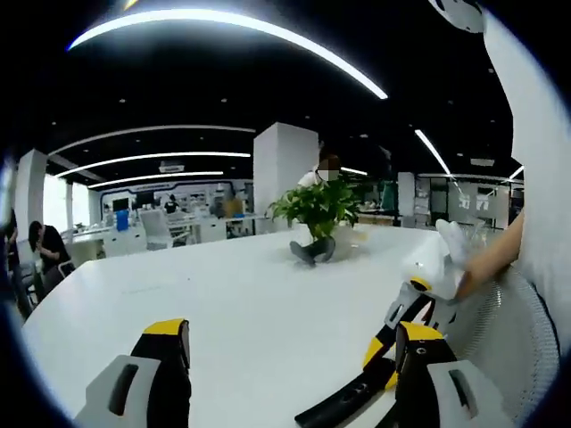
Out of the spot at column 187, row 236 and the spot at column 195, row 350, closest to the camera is the spot at column 195, row 350.
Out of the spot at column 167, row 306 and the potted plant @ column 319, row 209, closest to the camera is the spot at column 167, row 306.
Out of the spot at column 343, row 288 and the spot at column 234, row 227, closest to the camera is the spot at column 343, row 288.
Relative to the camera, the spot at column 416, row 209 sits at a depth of 4.96 metres.
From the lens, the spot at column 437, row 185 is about 4.35 metres away.
